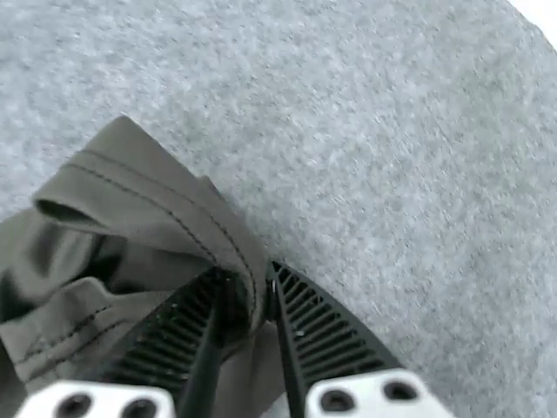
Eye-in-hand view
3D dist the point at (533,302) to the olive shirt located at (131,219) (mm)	220
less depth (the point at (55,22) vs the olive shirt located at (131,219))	olive shirt located at (131,219)
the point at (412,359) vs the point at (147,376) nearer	point at (147,376)
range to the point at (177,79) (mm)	236
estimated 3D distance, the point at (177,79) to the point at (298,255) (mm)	126
